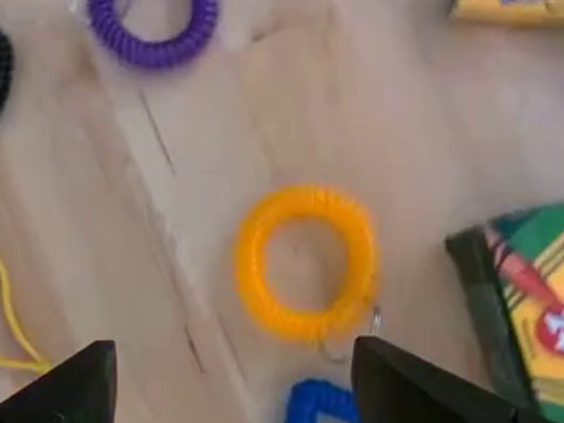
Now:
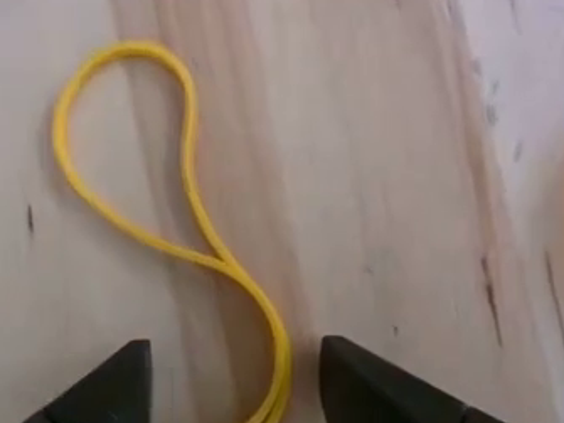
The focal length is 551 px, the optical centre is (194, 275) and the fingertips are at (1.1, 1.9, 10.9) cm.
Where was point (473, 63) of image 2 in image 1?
[158, 213]
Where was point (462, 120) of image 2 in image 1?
[158, 246]
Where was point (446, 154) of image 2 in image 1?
[153, 268]
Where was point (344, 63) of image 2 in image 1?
[86, 229]
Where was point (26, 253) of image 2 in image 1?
out of view
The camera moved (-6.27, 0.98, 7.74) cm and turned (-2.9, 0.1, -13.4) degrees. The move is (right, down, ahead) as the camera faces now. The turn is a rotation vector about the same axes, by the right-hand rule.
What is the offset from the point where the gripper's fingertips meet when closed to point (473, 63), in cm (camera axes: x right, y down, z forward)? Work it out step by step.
In image 1: (158, 213)
Lens distortion: small
Corrected for the turn = (158, 213) rotated by (2.9, -0.1, 13.4) degrees = (176, 178)
Disparity in x = 176 - 473 = -297 px
Pixels from centre = 176 - 194 = -18 px
Depth = (focal length * move right - pixels from centre * move ahead) / disparity = (551 * (-6.27) - (-18) * 7.74) / (-297) = (-3454.77 - (-139.32)) / (-297) = -3315.45 / (-297) = 11.2 cm
Right of the camera = (x - centre x) * depth / focal length = (473 - 194) * 11.2 / 551 = 5.7 cm
Down from the camera = (y - centre y) * depth / focal length = (63 - 275) * 11.2 / 551 = -4.3 cm
From the fingertips = (right, down, depth) - fingertips = (5.7, -4.3, 11.2) - (1.1, 1.9, 10.9) = (4.6, -6.2, 0.3) cm
Between the fingers? no
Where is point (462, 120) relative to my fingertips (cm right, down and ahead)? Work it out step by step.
In image 1: (158, 246)
Lens distortion: small
Corrected for the turn = (158, 246) rotated by (2.9, -0.1, 13.4) degrees = (168, 210)
Disparity in x = 168 - 462 = -294 px
Pixels from centre = 168 - 194 = -26 px
Depth = (focal length * move right - pixels from centre * move ahead) / disparity = (551 * (-6.27) - (-26) * 7.74) / (-294) = (-3454.77 - (-201.24)) / (-294) = -3253.53 / (-294) = 11.1 cm
Right of the camera = (x - centre x) * depth / focal length = (462 - 194) * 11.1 / 551 = 5.4 cm
Down from the camera = (y - centre y) * depth / focal length = (120 - 275) * 11.1 / 551 = -3.1 cm
From the fingertips = (right, down, depth) - fingertips = (5.4, -3.1, 11.1) - (1.1, 1.9, 10.9) = (4.3, -5.0, 0.2) cm
Between the fingers? no
